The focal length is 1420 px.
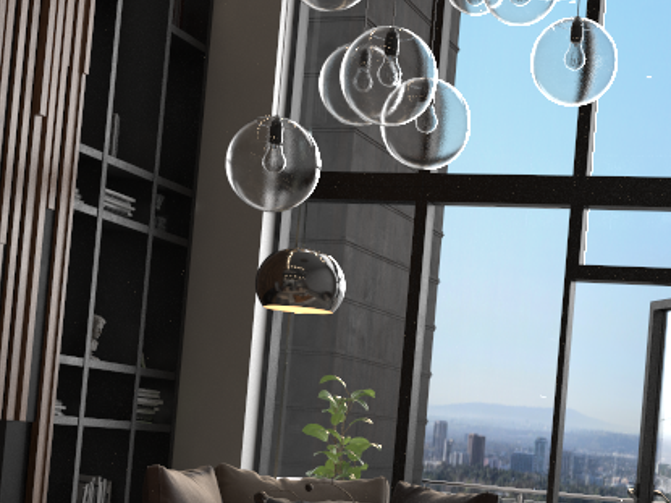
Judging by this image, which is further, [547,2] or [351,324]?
[351,324]

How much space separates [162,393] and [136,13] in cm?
206

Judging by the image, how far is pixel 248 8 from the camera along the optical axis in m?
8.10

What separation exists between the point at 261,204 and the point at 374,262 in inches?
171

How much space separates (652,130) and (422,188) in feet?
4.10

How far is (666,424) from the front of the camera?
300 inches

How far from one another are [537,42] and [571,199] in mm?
3574

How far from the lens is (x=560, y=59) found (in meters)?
3.84

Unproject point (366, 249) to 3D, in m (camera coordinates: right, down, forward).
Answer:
(0.17, 0.00, 7.90)

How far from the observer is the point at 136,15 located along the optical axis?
779cm

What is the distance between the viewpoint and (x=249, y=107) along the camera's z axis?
8002 mm

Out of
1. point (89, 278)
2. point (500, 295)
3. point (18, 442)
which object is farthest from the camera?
point (500, 295)

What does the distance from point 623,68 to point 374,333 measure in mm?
1940

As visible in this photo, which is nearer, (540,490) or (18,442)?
(18,442)

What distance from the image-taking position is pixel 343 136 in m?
8.06

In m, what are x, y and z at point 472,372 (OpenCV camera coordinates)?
(0.74, 0.65, 7.56)

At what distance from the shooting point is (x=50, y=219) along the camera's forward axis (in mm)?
6456

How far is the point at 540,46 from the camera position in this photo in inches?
153

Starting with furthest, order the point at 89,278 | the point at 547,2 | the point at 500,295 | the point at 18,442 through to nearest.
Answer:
the point at 500,295 → the point at 89,278 → the point at 18,442 → the point at 547,2

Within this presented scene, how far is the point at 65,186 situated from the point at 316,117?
6.62 feet

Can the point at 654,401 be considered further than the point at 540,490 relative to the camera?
Yes

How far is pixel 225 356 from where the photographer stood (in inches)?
308

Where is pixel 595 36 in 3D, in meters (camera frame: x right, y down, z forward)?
(0.70, -0.57, 3.84)
